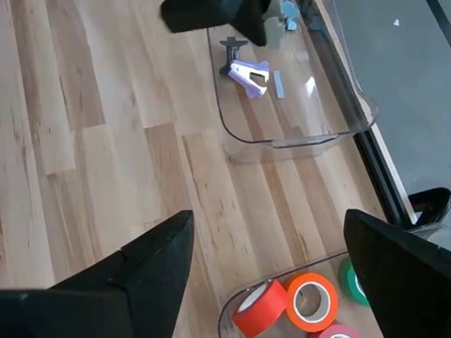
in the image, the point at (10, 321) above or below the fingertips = below
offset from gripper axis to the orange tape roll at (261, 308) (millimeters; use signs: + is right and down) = 6, 178
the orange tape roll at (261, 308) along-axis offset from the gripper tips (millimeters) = 136
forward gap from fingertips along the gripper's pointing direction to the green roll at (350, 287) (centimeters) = 18.4
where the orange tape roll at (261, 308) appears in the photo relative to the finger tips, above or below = below
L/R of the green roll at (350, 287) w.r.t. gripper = right
